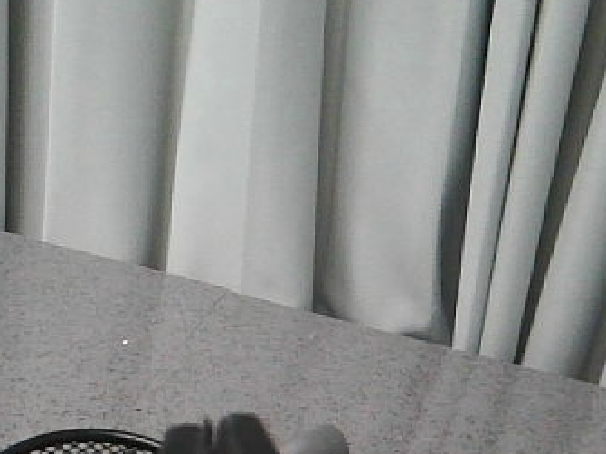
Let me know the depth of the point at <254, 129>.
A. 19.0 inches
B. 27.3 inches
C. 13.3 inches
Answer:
B. 27.3 inches
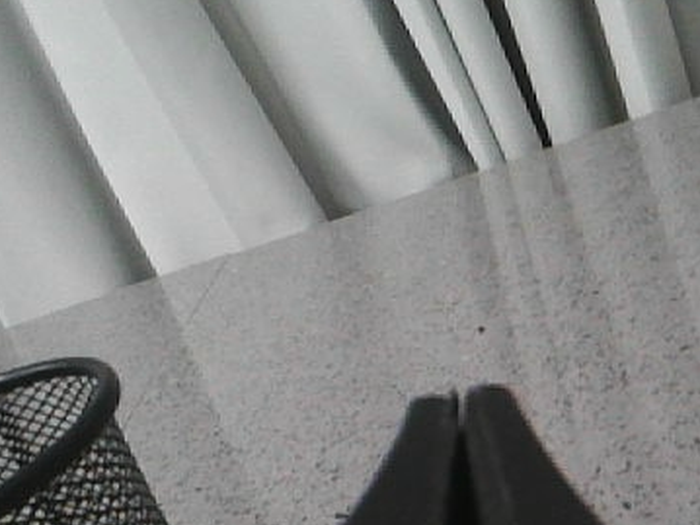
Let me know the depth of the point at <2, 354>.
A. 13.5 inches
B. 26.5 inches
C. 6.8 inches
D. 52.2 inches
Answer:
B. 26.5 inches
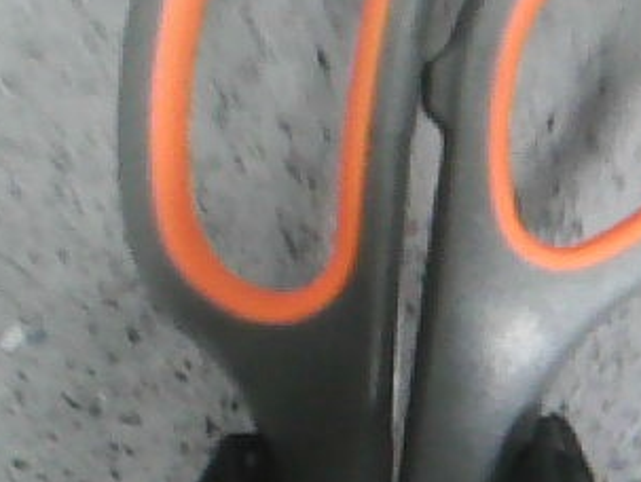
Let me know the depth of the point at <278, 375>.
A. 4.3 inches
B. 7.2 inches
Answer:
A. 4.3 inches
